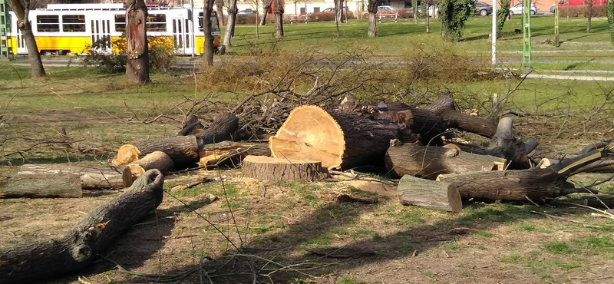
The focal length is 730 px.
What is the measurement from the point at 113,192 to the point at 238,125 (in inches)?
99.1

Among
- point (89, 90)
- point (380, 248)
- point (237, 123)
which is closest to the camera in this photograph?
point (380, 248)

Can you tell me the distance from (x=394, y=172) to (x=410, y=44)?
14051 mm

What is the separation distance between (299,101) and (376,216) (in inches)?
142

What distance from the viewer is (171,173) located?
8.62 metres

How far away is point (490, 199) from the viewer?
7191mm

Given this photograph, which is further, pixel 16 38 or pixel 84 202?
pixel 16 38

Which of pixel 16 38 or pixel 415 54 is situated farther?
pixel 16 38

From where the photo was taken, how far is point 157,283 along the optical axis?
4.84m

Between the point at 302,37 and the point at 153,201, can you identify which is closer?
the point at 153,201

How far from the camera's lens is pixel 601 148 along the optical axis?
27.2 feet

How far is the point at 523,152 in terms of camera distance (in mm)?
8359

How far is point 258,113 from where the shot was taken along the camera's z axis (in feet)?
34.4

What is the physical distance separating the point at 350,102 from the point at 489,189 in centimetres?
244

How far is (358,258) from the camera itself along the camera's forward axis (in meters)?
5.50

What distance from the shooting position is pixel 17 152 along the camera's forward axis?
357 inches

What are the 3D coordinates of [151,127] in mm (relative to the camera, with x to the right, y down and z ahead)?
(-2704, -247, 12648)

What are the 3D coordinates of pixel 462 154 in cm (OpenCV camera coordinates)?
(166, 14, 776)

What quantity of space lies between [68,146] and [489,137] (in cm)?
590

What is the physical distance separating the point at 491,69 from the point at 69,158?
13.3m

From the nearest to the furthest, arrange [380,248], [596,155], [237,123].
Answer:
[380,248] < [596,155] < [237,123]

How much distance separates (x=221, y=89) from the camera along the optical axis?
17328 mm

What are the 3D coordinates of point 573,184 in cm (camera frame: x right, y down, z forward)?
(273, 44, 745)
